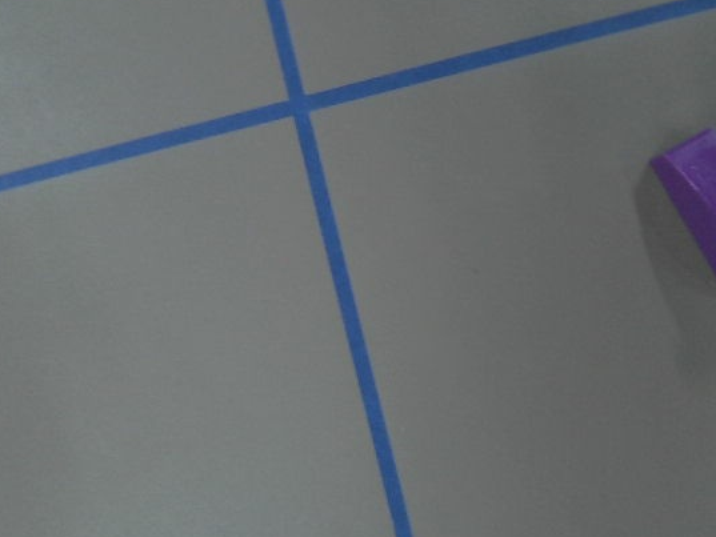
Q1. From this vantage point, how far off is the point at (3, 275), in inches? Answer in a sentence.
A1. The z-distance from the camera to the point at (3, 275) is 15.1 in.

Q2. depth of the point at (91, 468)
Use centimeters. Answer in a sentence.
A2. In camera coordinates, the point at (91, 468) has a depth of 37.9 cm.

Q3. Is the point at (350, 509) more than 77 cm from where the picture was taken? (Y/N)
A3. N

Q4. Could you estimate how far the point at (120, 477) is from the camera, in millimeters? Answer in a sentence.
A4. In this image, the depth of the point at (120, 477) is roughly 378 mm.

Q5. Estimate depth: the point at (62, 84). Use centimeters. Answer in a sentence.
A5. Looking through the camera, the point at (62, 84) is about 38.4 cm away.

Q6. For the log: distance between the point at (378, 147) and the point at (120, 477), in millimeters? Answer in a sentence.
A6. The Euclidean distance from the point at (378, 147) to the point at (120, 477) measures 256 mm.

